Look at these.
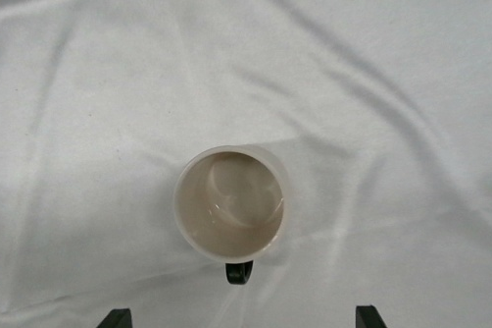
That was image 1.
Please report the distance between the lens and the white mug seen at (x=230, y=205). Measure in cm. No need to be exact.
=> 38cm.
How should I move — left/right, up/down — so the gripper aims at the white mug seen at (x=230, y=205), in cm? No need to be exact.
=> Left by 3cm, up by 0cm.
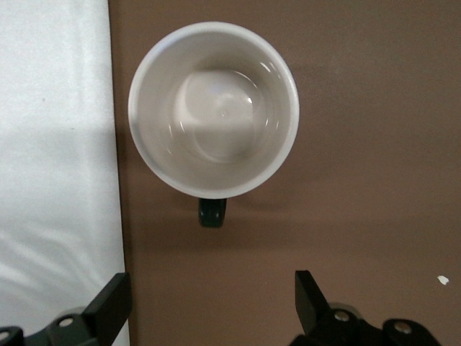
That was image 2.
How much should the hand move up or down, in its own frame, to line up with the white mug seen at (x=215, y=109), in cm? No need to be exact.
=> Up by 11cm.
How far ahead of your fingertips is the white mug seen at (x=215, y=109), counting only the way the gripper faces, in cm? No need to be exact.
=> 9cm.
